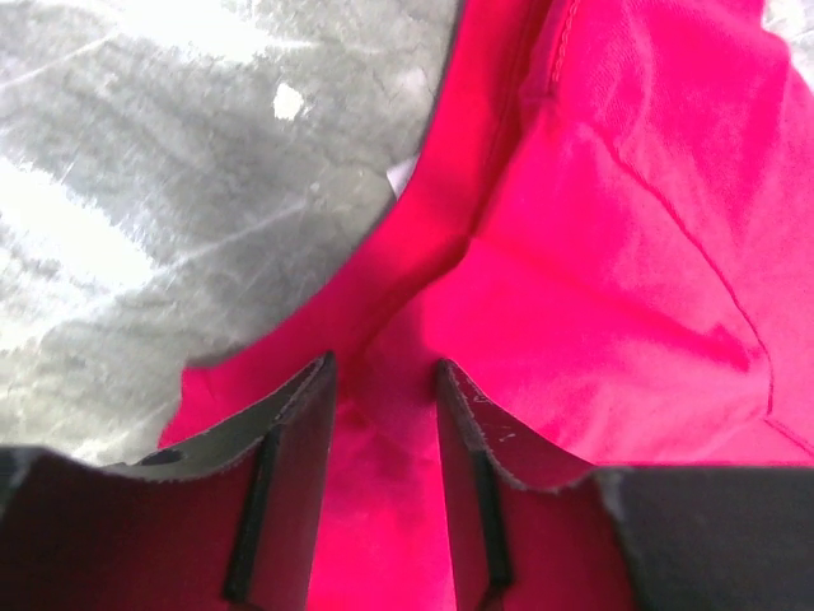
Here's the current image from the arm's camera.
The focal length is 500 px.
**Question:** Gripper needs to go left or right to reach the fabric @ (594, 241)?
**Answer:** Right

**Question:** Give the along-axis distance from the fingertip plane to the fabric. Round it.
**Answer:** 4 cm

